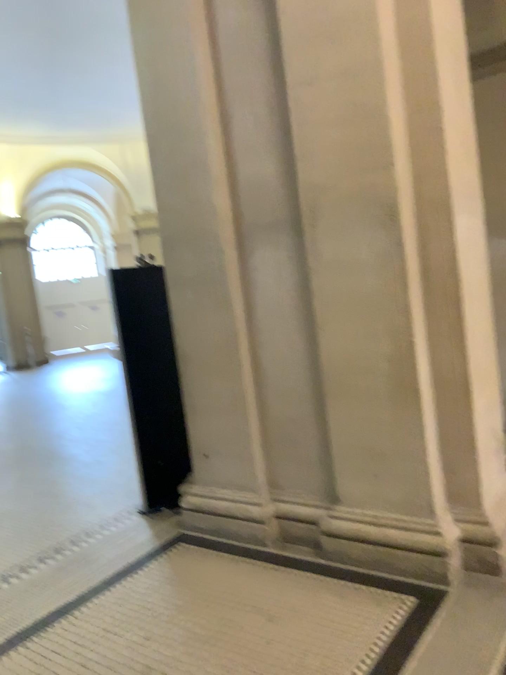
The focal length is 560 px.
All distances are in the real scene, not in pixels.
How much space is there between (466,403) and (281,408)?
41.3 inches

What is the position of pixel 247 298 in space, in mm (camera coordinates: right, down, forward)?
(-38, -226, 3361)

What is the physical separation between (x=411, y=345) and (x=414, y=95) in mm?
1201

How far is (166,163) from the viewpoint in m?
3.44

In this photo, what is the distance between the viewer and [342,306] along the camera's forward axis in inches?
114

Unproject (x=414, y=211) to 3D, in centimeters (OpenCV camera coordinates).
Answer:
(79, -61, 275)

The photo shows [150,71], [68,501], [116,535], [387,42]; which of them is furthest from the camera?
[68,501]

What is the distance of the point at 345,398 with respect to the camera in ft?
9.69

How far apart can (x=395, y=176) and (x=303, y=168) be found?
1.66 feet

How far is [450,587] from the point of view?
2.63 meters

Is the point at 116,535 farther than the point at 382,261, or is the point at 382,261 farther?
the point at 116,535

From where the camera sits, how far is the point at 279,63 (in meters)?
3.02

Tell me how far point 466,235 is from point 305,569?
76.8 inches

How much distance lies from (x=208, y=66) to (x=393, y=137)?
127 cm

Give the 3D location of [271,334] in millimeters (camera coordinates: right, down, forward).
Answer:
(103, -4, 3297)

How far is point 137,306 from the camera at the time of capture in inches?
163

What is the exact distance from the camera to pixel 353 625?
2453mm

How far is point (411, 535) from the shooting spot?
9.12 ft

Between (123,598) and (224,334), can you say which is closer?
(123,598)

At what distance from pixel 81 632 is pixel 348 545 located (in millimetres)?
1392

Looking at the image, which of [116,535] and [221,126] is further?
[116,535]

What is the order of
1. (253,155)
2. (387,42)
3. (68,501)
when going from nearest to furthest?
(387,42) → (253,155) → (68,501)

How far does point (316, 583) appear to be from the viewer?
286 centimetres
